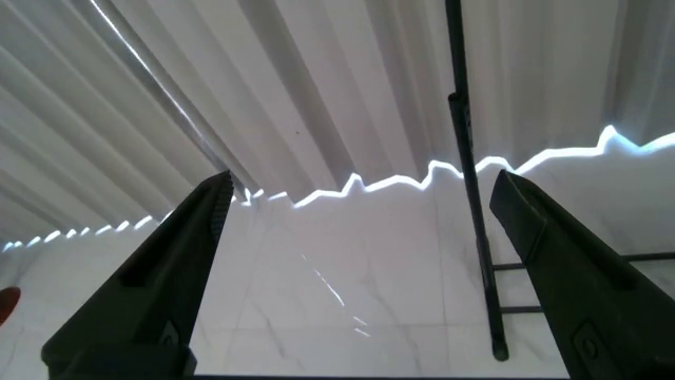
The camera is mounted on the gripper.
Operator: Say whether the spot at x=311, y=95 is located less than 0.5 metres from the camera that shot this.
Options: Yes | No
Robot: No
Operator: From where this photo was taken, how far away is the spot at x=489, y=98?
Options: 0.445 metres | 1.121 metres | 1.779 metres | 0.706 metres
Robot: 1.121 metres
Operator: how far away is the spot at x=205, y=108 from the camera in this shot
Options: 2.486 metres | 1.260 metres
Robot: 1.260 metres
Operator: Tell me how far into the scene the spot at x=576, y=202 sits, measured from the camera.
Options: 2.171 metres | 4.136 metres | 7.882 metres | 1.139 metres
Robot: 1.139 metres
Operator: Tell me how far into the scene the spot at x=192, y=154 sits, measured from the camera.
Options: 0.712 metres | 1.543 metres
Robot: 1.543 metres
